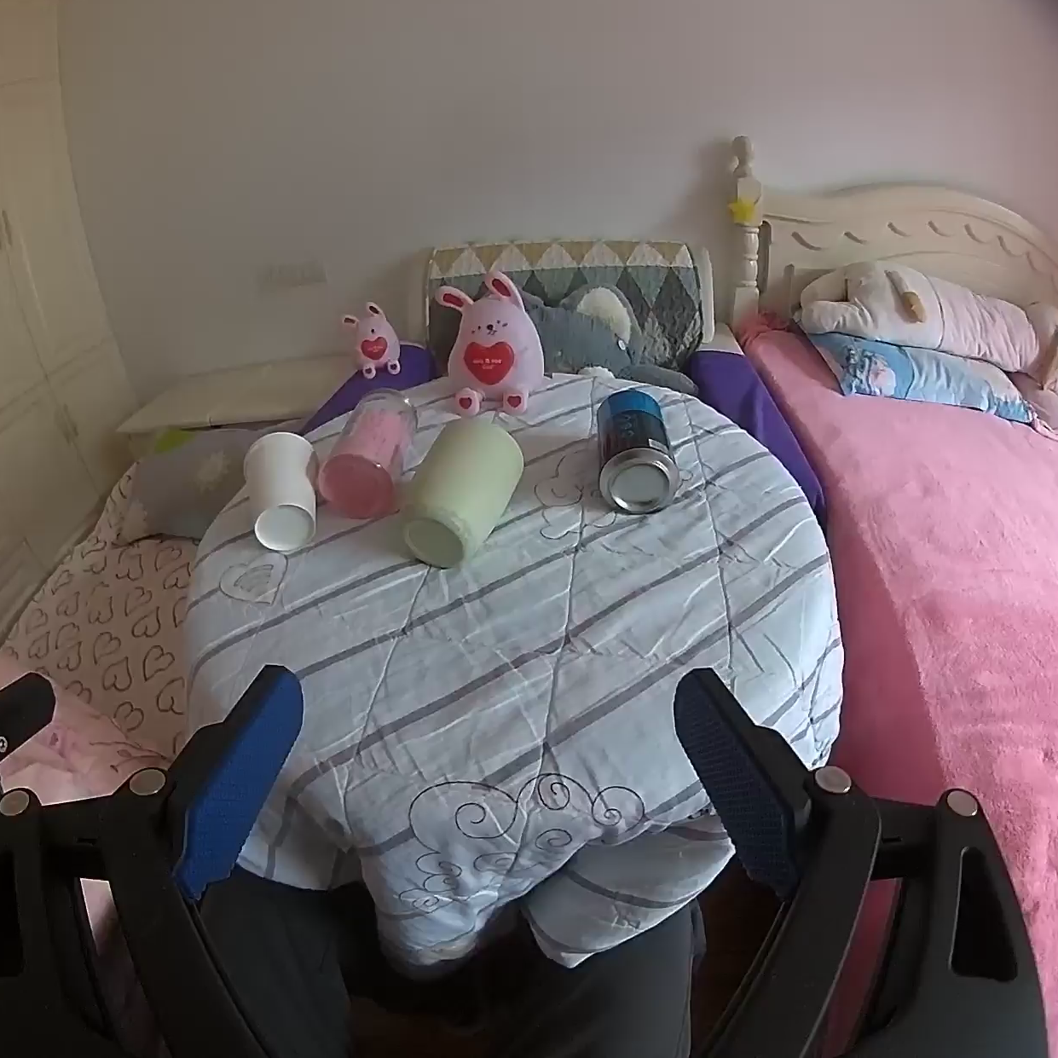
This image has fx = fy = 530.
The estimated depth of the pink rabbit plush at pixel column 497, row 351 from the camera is 0.571 m.
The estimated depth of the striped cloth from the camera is 0.271 m.
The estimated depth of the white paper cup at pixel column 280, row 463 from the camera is 0.435 m.
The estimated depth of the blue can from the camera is 0.399 m.
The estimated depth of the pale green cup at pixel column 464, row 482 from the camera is 0.386 m.
